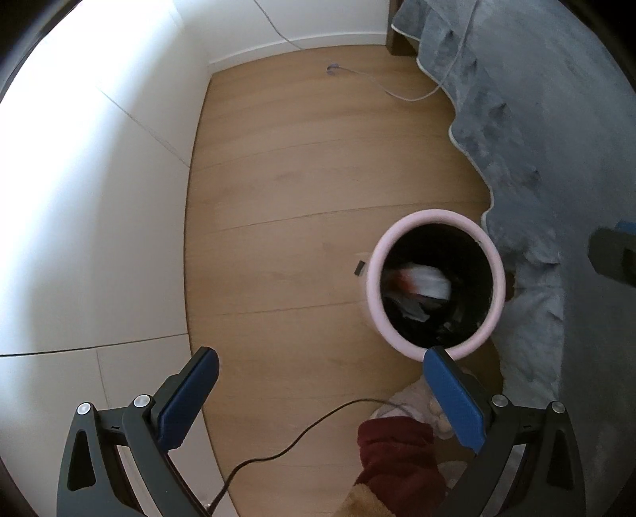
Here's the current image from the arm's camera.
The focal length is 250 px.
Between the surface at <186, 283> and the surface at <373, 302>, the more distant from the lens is the surface at <186, 283>.
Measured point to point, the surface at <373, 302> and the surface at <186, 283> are 46.3 cm apart.
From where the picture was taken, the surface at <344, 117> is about 52.1 cm away.
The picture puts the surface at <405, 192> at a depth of 48.4 cm.
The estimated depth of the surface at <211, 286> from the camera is 51.5 cm.
